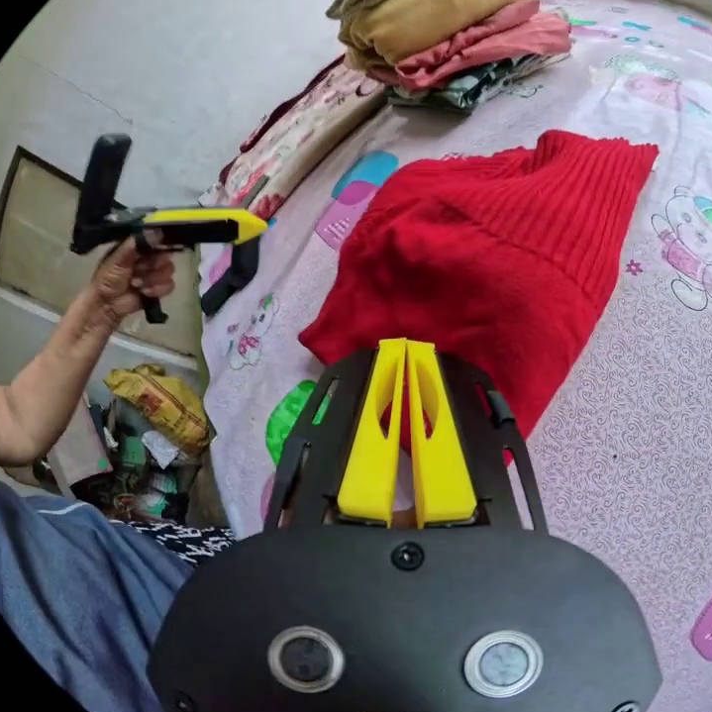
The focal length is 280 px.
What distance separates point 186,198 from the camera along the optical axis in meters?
1.726

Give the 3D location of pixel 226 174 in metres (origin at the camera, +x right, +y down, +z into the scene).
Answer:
(-0.878, -1.125, 1.474)

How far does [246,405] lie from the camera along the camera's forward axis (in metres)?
0.508

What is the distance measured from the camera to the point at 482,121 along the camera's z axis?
1.236 feet

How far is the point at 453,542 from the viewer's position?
0.157 ft

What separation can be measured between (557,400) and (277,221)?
0.779 meters

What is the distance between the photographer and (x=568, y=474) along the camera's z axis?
188mm

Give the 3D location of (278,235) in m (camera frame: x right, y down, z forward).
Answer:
(-0.211, -0.310, 0.681)

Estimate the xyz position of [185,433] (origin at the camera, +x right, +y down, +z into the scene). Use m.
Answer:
(-1.794, 0.804, 2.605)

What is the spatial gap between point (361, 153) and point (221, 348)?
591 millimetres

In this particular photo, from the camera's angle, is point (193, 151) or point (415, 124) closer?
point (415, 124)

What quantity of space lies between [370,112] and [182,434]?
3.104 m

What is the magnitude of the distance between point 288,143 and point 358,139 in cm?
48.1

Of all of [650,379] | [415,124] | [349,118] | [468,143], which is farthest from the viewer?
[349,118]

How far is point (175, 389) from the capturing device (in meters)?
2.688

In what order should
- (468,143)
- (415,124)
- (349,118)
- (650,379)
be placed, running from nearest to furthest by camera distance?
(650,379) < (468,143) < (415,124) < (349,118)

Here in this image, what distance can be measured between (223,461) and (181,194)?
6.950 feet

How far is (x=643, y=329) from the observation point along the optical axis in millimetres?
169

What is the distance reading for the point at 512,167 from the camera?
26.2cm

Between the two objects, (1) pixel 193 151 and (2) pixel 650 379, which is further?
(1) pixel 193 151

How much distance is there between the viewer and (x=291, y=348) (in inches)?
18.54

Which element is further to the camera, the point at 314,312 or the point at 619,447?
the point at 314,312

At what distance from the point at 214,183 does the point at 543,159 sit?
225.6cm
